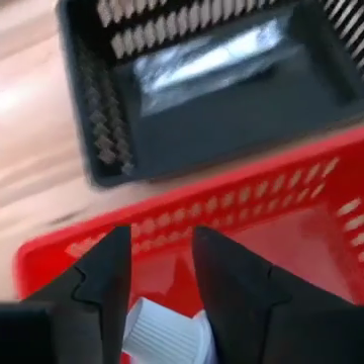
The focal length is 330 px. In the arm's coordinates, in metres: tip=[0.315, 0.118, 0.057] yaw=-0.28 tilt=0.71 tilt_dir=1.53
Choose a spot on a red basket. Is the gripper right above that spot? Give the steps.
Red basket: at (334, 223)
Where the gripper would land: (180, 263)
Offset right in the picture ≈ 0.076 m
Offset up in the picture ≈ 0.018 m
Picture right, in the arm's axes = (cos(yaw), sin(yaw)) = (cos(-0.28), sin(-0.28)) = (0.961, -0.276)
Picture up, in the arm's axes = (-sin(yaw), cos(yaw)) = (0.276, 0.961)
Move = offset right × picture right + offset up × picture up = 0.076 × (0.961, -0.276) + 0.018 × (0.276, 0.961) = (0.078, -0.004) m
New position = tip + move = (0.315, 0.118) + (0.078, -0.004) = (0.393, 0.114) m
Distance to move = √(0.078² + (-0.004)²) = 0.078 m
Lined up (within 0.02 m)? 0.078 ≥ 0.02, so no
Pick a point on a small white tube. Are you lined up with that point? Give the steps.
Small white tube: at (157, 329)
Where the gripper would land: (180, 263)
Offset right in the picture ≈ -0.001 m
Offset up in the picture ≈ -0.025 m
Picture right, in the arm's axes = (cos(yaw), sin(yaw)) = (cos(-0.28), sin(-0.28)) = (0.961, -0.276)
Picture up, in the arm's axes = (-sin(yaw), cos(yaw)) = (0.276, 0.961)
Move = offset right × picture right + offset up × picture up = -0.001 × (0.961, -0.276) + (-0.025) × (0.276, 0.961) = (-0.008, -0.024) m
New position = tip + move = (0.315, 0.118) + (-0.008, -0.024) = (0.307, 0.094) m
Distance to move = √((-0.008)² + (-0.024)²) = 0.025 m
Lined up (within 0.02 m)? 0.025 ≥ 0.02, so no
